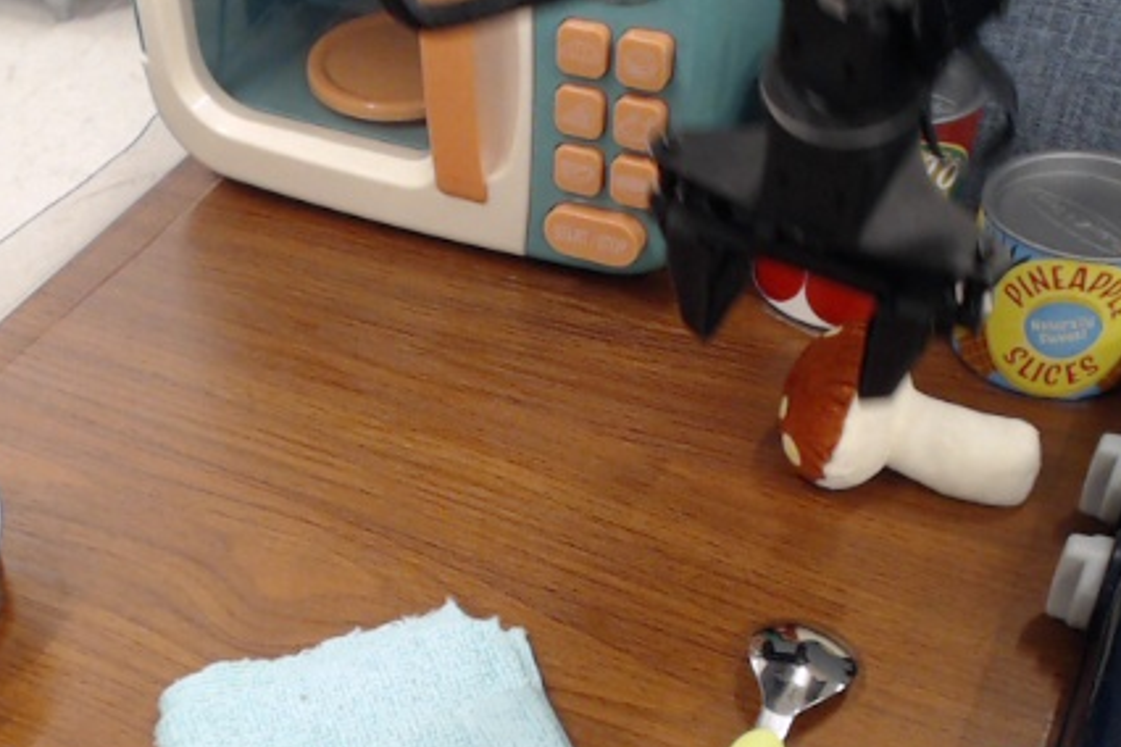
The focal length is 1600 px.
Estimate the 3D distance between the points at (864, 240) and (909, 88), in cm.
4.6
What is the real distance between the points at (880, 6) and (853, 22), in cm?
0.7
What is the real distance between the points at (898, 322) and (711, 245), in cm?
5.6
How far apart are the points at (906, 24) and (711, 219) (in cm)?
9.7
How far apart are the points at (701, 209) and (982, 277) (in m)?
0.08
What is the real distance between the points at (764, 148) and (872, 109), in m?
0.06
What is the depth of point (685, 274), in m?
0.47
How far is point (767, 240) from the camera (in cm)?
45.2
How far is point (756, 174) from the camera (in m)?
0.44
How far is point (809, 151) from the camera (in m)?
0.40
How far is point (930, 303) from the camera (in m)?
0.43
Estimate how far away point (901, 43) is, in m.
0.37
